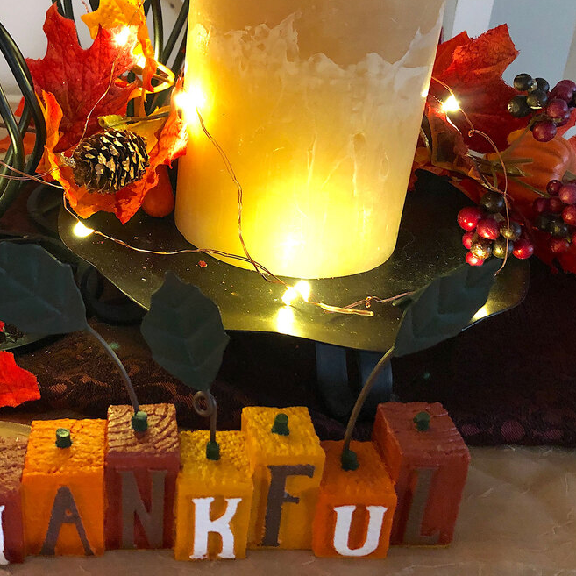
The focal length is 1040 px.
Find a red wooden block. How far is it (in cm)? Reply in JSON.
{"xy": [141, 478], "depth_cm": 47.7}
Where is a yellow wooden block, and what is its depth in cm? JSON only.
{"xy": [281, 476], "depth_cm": 47.7}
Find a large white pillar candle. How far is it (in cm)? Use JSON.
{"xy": [307, 96], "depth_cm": 55.0}
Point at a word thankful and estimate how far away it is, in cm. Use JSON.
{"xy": [169, 487], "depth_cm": 48.0}
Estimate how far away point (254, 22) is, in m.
0.548
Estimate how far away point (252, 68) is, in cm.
55.8
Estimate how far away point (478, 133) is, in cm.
69.0
